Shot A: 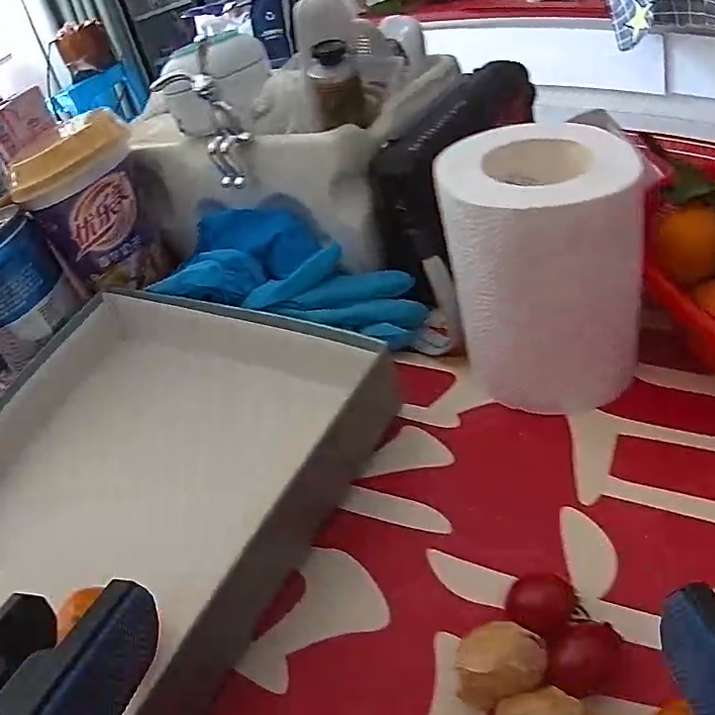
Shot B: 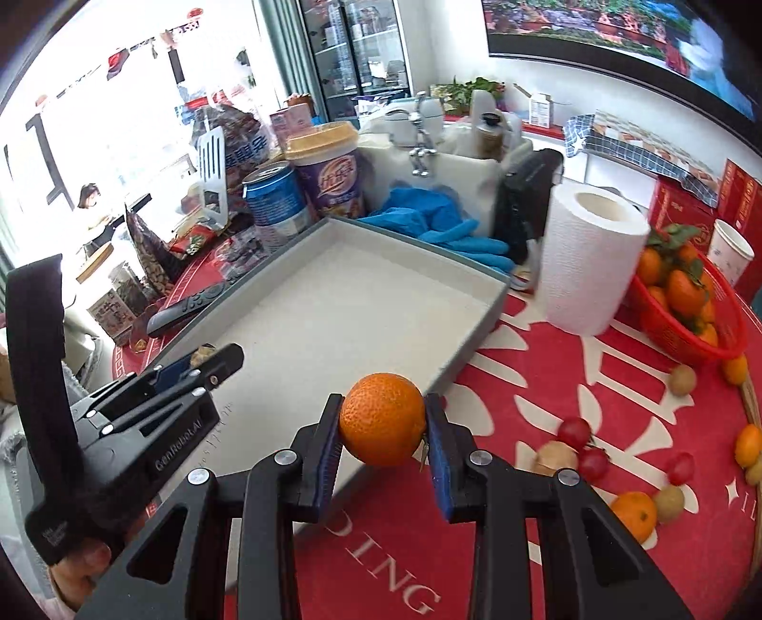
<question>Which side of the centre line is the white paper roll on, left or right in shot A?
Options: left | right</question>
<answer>right</answer>
